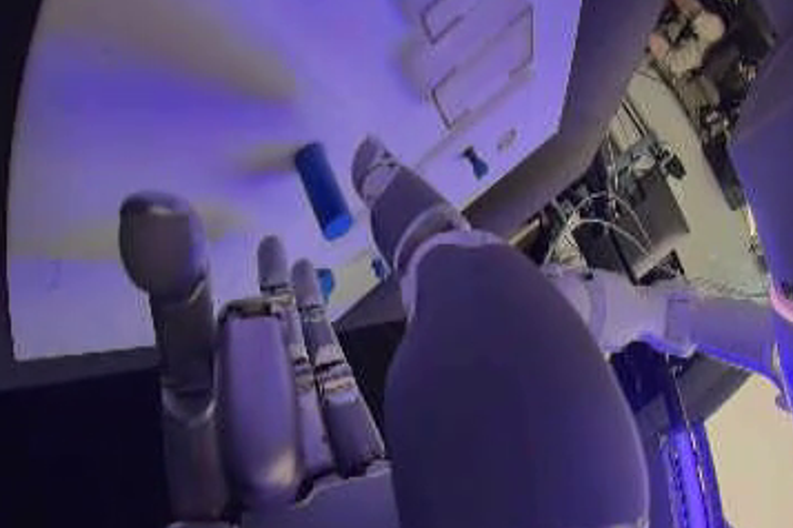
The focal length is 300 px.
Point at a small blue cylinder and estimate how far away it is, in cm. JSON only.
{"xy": [325, 198], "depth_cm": 13.0}
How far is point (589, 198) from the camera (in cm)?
71.5
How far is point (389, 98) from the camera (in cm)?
15.4
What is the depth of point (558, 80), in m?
0.23
